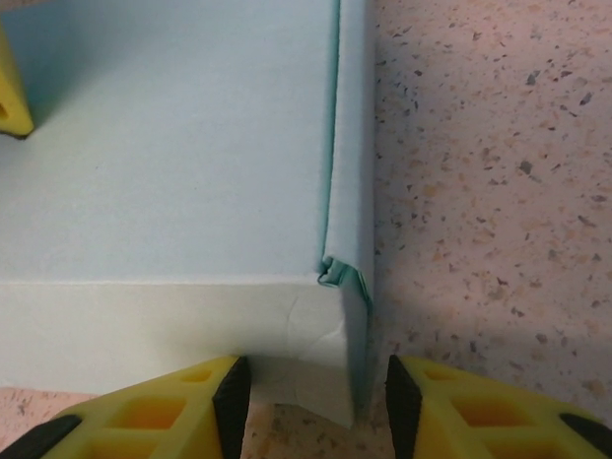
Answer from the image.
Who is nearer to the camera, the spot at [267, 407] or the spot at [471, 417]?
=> The spot at [471, 417]
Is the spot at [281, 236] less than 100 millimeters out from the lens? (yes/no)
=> Yes
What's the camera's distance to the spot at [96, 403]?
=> 67 millimeters
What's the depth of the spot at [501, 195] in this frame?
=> 107 millimeters
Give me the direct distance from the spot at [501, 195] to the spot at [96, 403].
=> 108 millimeters
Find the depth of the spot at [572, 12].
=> 123 millimeters
